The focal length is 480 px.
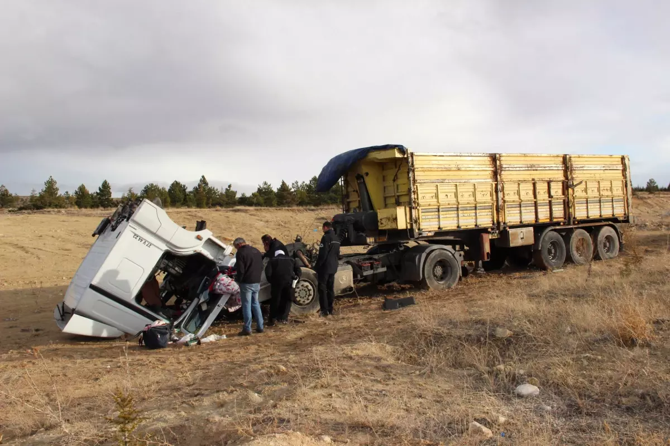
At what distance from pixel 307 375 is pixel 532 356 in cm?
240

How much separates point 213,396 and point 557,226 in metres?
11.1

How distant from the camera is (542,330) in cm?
577

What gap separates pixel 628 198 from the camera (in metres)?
14.7

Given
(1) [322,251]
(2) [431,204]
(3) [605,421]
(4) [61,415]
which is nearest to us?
(3) [605,421]

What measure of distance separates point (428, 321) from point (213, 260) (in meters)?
3.80

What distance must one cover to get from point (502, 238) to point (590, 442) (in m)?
8.98

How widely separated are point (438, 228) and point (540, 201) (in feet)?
11.7

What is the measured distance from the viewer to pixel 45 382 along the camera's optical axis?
5602 millimetres

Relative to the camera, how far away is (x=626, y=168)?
14.5m

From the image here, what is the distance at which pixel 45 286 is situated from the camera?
13.6 m

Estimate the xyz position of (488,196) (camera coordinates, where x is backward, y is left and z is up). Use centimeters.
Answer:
(-1137, -364, 62)

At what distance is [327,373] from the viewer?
480cm

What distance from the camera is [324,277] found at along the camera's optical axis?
871cm

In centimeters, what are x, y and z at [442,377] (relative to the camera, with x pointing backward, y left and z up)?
(-481, -108, -154)

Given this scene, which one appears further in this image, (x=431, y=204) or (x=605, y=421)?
(x=431, y=204)

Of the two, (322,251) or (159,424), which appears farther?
(322,251)

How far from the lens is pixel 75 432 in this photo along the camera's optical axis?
3865mm

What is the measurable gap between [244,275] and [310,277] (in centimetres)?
172

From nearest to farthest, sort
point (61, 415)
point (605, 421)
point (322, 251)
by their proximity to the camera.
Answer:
point (605, 421), point (61, 415), point (322, 251)

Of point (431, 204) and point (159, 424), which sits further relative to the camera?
point (431, 204)

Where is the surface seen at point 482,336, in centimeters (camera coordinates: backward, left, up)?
(-585, -179, -139)

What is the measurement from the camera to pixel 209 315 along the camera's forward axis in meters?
7.79
